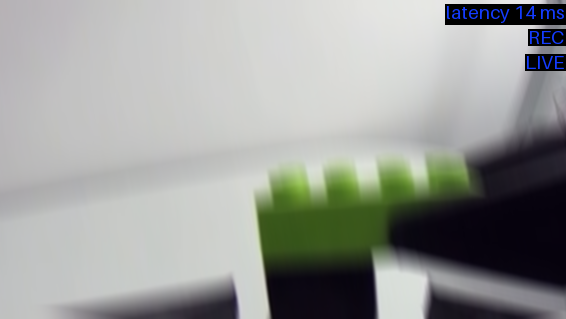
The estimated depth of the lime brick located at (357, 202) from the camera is 10.7 centimeters.
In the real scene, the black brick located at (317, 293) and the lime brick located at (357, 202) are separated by 2.9 centimeters, point to point.
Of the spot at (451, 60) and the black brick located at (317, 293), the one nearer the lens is the black brick located at (317, 293).
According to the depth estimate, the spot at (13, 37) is 45.2 centimeters from the camera.
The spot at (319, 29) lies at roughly 71.0 centimeters from the camera.
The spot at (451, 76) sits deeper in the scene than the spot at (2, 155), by 44.4 centimeters.
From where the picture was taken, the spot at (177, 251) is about 49.7 centimeters away.
